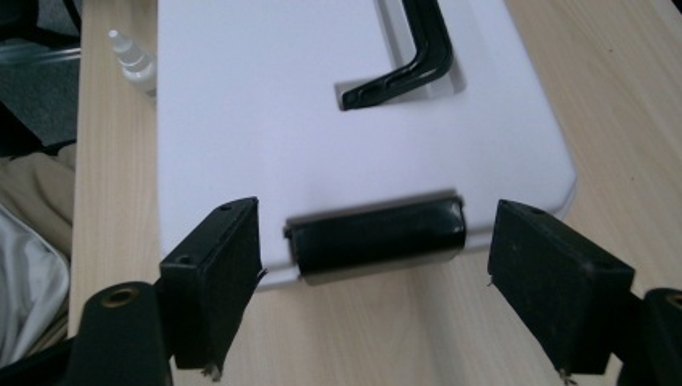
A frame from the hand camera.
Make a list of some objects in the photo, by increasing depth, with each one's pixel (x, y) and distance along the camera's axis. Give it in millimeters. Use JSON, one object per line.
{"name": "white plastic case", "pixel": [248, 103], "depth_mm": 158}
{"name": "small white bottle", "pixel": [139, 66], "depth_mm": 272}

